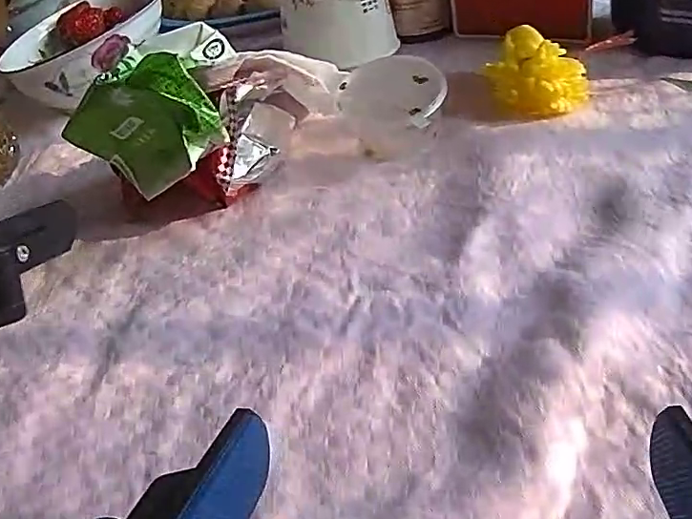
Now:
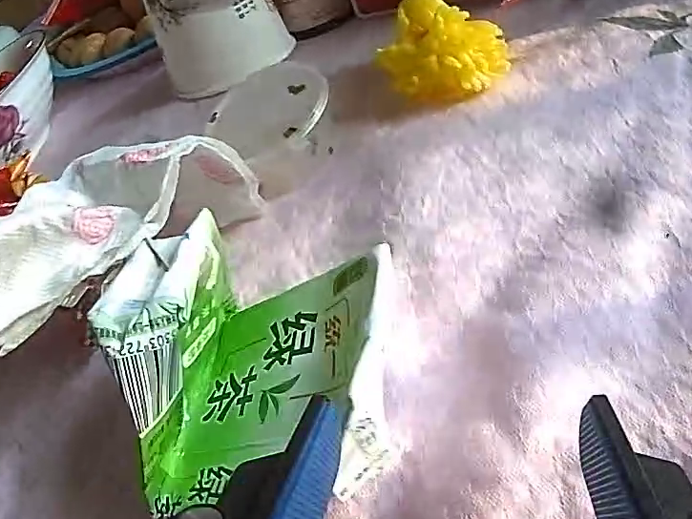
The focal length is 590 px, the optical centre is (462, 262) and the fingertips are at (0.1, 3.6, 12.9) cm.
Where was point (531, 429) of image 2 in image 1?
[587, 346]
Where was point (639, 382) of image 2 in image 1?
[664, 331]
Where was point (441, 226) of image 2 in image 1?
[525, 204]
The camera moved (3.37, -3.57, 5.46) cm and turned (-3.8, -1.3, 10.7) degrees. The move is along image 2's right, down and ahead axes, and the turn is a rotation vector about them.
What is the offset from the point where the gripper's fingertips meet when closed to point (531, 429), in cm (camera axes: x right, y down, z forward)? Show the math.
Same point in image 1: (587, 346)
Lens distortion: small
With the camera's turn undone = (587, 346) rotated by (3.8, 1.3, -10.7) degrees = (610, 281)
Disparity in y = 281 - 429 = -148 px
Pixels from centre = 281 - 262 = 19 px
Depth = (focal length × move down - pixels from centre × move ahead) / disparity = (590 × (-3.57) - 19 × 5.46) / (-148) = (-2106.3 - 103.74) / (-148) = -2210.04 / (-148) = 14.9 cm
Right of the camera ≈ 1.8 cm
Down from the camera ≈ 4.4 cm
Offset = (right, down, depth) - fingertips = (1.8, 4.4, 14.9) - (0.1, 3.6, 12.9) = (1.7, 0.8, 2.0) cm
Between the fingers? no
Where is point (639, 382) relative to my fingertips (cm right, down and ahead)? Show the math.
Same point in image 1: (664, 331)
Lens distortion: small
With the camera's turn undone = (664, 331) rotated by (3.8, 1.3, -10.7) degrees = (684, 252)
Disparity in y = 252 - 382 = -130 px
Pixels from centre = 252 - 262 = -10 px
Depth = (focal length × move down - pixels from centre × move ahead) / disparity = (590 × (-3.57) - (-10) × 5.46) / (-130) = (-2106.3 - (-54.6)) / (-130) = -2051.7 / (-130) = 15.8 cm
Right of the camera ≈ 5.0 cm
Down from the camera ≈ 3.4 cm
Offset = (right, down, depth) - fingertips = (5.0, 3.4, 15.8) - (0.1, 3.6, 12.9) = (4.9, -0.2, 2.9) cm
Between the fingers? no
